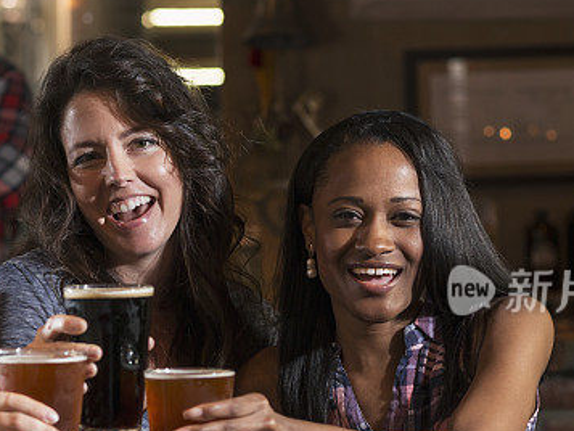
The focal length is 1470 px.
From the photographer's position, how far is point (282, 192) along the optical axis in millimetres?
5385

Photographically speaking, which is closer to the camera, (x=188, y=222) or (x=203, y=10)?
(x=188, y=222)

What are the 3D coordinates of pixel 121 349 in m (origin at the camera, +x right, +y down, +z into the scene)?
(-0.17, 0.14, 1.48)

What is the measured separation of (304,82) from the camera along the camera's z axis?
18.2 ft

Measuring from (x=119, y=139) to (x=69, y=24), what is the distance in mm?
3543

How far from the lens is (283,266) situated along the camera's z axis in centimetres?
216

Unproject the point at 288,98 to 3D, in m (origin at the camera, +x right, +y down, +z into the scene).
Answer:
(0.00, -0.43, 5.50)

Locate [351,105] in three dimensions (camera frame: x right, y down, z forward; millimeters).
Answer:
(238, -410, 5568)

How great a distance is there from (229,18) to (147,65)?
139 inches

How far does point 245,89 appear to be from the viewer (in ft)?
18.2

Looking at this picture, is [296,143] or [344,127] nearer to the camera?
[344,127]

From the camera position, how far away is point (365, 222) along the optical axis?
6.64ft

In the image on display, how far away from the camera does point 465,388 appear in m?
2.02

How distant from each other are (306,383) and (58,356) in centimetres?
69

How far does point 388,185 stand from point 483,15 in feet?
12.2

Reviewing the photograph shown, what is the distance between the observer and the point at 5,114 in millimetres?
5208

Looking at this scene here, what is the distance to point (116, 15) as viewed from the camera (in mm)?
5491

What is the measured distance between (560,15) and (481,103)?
18.1 inches

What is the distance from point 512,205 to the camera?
18.4ft

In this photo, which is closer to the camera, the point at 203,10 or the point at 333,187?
the point at 333,187

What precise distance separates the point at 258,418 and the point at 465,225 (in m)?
0.64
